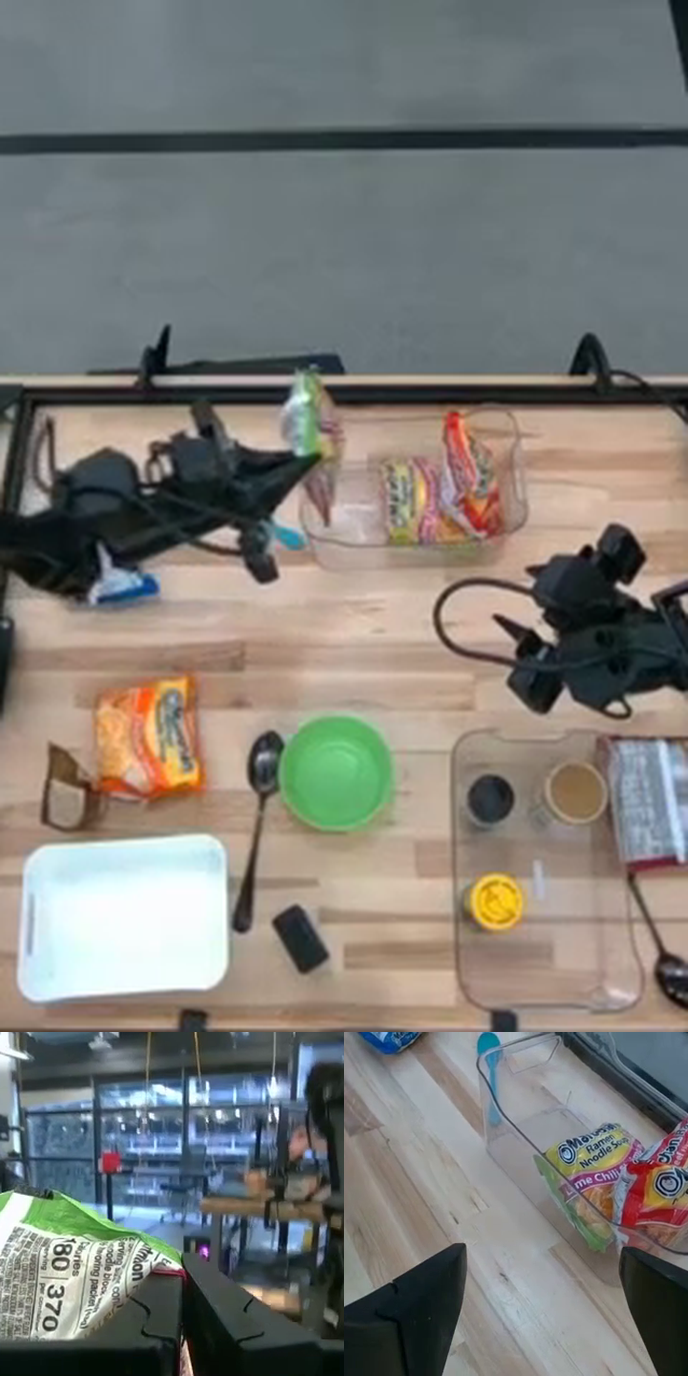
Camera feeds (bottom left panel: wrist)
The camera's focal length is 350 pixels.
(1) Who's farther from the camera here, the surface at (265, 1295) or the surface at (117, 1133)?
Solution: the surface at (117, 1133)
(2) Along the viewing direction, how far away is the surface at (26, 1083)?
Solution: ~5.29 m
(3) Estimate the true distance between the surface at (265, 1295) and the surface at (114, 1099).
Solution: ~4.71 m
